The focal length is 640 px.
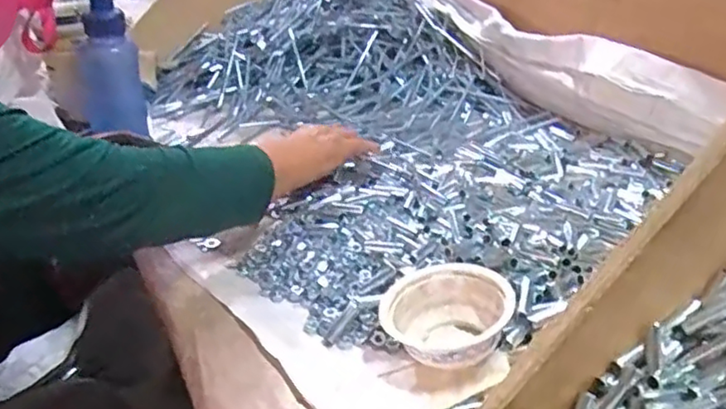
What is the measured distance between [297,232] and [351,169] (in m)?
0.17

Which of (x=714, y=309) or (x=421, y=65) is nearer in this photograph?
(x=714, y=309)

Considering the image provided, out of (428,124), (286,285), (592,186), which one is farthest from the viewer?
(428,124)

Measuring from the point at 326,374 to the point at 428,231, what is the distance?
8.34 inches

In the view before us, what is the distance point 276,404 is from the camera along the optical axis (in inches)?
20.55

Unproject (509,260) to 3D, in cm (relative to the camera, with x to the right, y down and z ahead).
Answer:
(14.4, 5.5, 63.2)

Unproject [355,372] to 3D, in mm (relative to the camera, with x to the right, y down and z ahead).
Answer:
(-7, 147, 557)

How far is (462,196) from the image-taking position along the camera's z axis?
75.9cm

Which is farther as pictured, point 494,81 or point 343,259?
point 494,81

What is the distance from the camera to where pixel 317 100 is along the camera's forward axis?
1.06m

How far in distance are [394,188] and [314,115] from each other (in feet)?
0.87

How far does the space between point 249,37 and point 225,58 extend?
0.184 feet

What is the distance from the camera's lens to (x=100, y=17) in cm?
85.0

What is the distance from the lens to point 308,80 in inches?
43.37

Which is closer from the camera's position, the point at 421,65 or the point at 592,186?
the point at 592,186

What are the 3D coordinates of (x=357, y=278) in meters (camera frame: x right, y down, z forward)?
(-0.006, 0.075, 0.646)

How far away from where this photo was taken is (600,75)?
0.86 m

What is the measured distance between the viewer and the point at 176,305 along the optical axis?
644mm

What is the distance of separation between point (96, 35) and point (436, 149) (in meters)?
0.50

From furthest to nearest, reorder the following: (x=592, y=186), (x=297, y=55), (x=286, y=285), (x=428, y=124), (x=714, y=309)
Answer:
1. (x=297, y=55)
2. (x=428, y=124)
3. (x=592, y=186)
4. (x=286, y=285)
5. (x=714, y=309)

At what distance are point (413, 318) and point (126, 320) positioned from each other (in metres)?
0.41

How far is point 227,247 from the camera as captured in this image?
724 mm

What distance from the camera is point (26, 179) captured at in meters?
0.52
